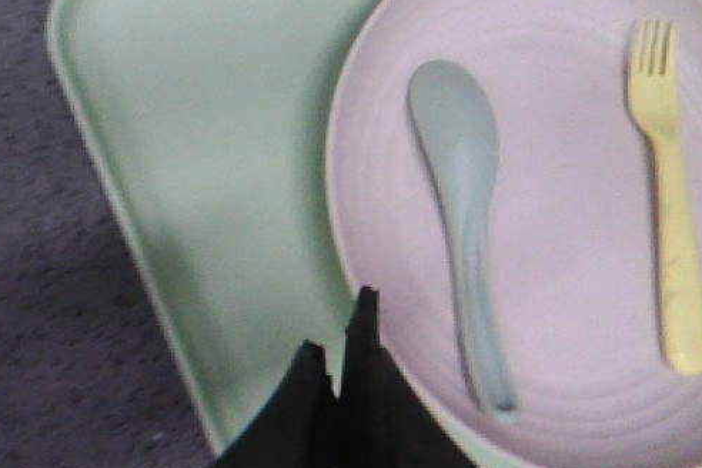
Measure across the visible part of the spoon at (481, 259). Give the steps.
Physical size ≈ 14.4 cm
Edges: (440, 60), (514, 415)
Apparent size = √((514 - 440)² + (415 - 60)²) = 363 px
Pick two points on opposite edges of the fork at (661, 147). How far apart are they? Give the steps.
Physical size ≈ 15.9 cm
Edges: (647, 20), (686, 374)
Apparent size = √((686 - 647)² + (374 - 20)²) = 356 px
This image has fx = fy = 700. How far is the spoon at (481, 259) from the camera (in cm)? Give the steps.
Depth = focal length · physical size / apparent size = 700 · 14.4 / 363 = 27.8 cm
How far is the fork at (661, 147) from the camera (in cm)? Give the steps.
Depth = focal length · physical size / apparent size = 700 · 15.9 / 356 = 31.3 cm
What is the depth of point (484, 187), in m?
0.276
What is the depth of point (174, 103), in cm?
25.6
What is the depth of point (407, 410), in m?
0.099
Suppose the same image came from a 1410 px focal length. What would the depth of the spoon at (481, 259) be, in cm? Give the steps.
Depth = focal length · physical size / apparent size = 1410 · 14.4 / 363 = 55.9 cm
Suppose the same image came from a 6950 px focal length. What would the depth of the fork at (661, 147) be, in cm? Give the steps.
Depth = focal length · physical size / apparent size = 6950 · 15.9 / 356 = 310.4 cm
